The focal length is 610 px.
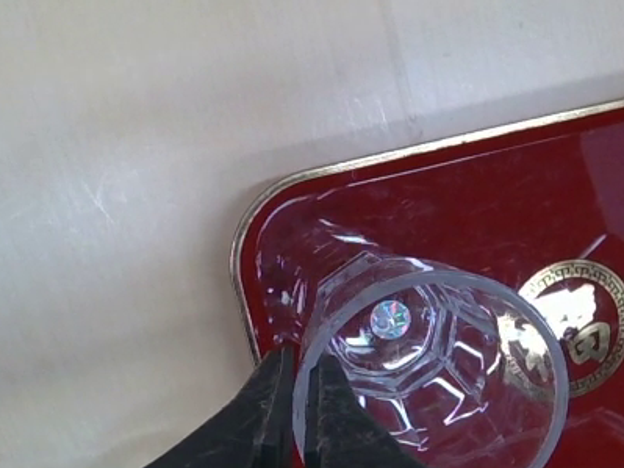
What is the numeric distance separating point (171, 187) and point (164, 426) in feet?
0.379

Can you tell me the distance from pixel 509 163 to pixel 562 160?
0.021 metres

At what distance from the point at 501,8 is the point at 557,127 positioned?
4.4 centimetres

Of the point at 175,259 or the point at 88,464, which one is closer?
the point at 88,464

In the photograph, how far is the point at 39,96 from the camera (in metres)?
0.191

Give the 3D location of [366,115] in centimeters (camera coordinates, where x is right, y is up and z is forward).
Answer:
(1.8, 3.9, 20.8)

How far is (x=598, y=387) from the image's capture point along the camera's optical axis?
23.2 centimetres

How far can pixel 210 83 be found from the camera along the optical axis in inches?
7.84

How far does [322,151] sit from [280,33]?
0.039 m

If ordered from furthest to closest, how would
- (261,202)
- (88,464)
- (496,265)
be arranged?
(496,265)
(261,202)
(88,464)

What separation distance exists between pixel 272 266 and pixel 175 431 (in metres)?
0.104

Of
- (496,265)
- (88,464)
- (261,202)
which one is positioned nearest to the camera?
(88,464)

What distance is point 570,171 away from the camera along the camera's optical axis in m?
0.220

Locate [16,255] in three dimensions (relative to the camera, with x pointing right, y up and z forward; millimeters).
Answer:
(-93, -7, 194)

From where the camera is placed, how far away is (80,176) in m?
0.195

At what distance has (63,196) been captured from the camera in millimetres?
195

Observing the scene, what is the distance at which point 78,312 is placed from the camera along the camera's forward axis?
0.652 feet

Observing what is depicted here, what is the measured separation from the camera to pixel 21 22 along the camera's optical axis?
189 mm

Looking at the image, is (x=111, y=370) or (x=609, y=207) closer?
(x=111, y=370)

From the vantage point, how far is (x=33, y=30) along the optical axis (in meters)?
0.189

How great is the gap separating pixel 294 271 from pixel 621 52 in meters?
0.141

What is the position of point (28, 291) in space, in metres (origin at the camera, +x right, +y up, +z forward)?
(-0.090, -0.019, 0.196)

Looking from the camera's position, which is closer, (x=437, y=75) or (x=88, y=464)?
(x=88, y=464)
